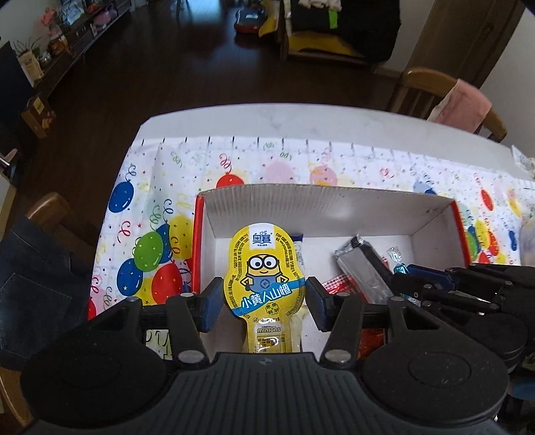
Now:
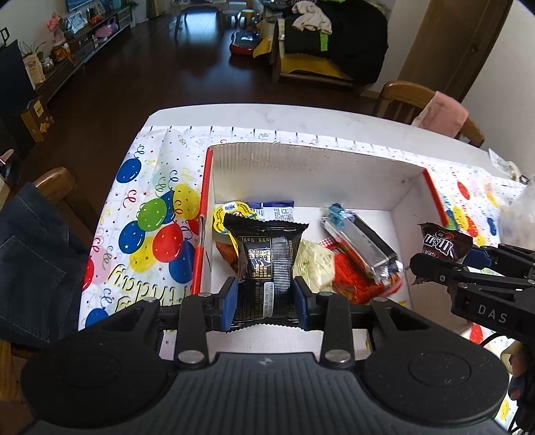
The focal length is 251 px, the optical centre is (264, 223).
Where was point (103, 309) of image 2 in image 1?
hidden
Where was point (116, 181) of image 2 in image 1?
[108, 210]
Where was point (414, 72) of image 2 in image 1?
[429, 50]
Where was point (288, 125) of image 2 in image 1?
[297, 131]
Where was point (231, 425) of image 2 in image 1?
on the gripper
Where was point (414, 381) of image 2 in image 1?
on the gripper
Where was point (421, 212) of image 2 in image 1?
[444, 249]
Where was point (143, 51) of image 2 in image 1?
[144, 35]
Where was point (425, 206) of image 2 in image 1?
[449, 243]
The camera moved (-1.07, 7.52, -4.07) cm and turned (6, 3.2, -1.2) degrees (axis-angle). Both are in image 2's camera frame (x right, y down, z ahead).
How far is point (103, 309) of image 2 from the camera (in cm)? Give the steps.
In image 1: hidden, so can't triangulate
Depth by eye ≈ 25.0 cm
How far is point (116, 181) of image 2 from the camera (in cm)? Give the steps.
In image 1: (108, 210)
Lens distortion: too large to triangulate
Depth by eye ≈ 34.4 cm
